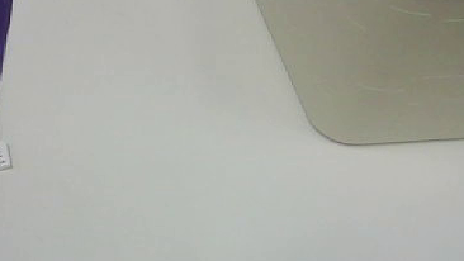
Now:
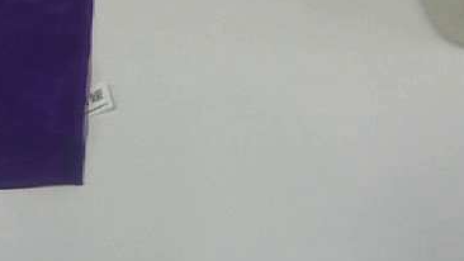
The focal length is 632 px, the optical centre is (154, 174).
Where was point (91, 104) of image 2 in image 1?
out of view
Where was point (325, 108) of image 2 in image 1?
[213, 185]
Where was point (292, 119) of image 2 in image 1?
[182, 192]
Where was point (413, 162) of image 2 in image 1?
[290, 240]
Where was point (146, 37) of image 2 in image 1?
[49, 105]
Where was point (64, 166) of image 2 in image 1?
out of view
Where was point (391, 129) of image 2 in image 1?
[271, 209]
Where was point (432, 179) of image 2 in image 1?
[306, 256]
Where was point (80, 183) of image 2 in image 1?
out of view
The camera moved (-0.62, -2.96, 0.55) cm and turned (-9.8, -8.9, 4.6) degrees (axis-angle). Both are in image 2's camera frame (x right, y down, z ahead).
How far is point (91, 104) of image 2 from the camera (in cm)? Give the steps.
In image 1: out of view, so can't triangulate
Estimated depth ~ 44.3 cm
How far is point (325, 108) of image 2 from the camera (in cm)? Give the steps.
In image 1: (213, 185)
Lens distortion: small
Without the rotation = (213, 185) rotated by (9.8, 8.9, -4.6) degrees = (312, 66)
Parallax in y = 66 - 108 = -42 px
Pixels from centre = 66 - 174 = -108 px
Depth = (focal length * move down - pixels from centre * move ahead) / parallax = (632 * (-2.96) - (-108) * 0.55) / (-42) = (-1870.72 - (-59.4)) / (-42) = -1811.32 / (-42) = 43.1 cm
